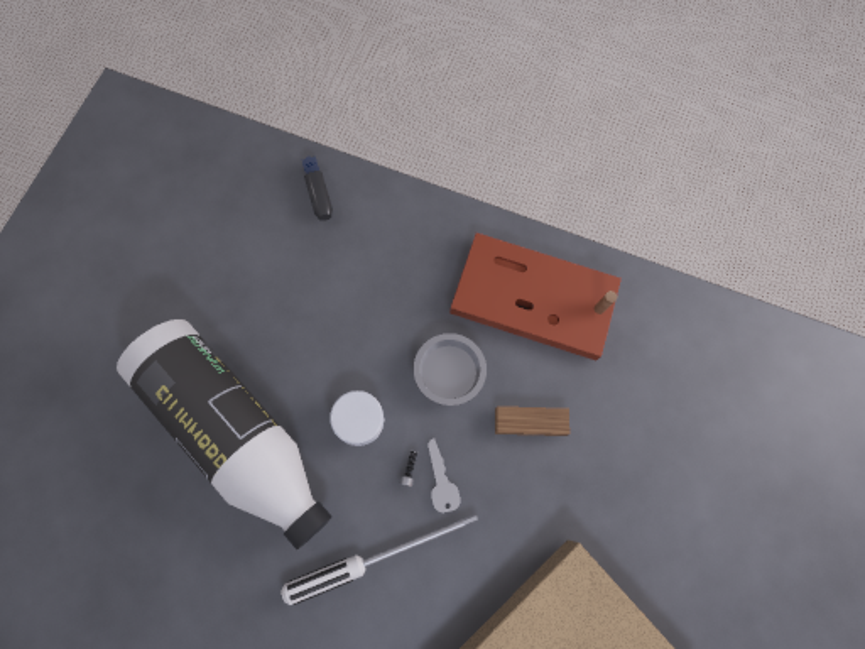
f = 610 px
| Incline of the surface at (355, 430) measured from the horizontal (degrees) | 0° |
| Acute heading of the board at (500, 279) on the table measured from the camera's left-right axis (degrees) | 18° |
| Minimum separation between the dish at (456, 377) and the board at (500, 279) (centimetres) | 2 centimeters |
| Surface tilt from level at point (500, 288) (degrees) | 0° |
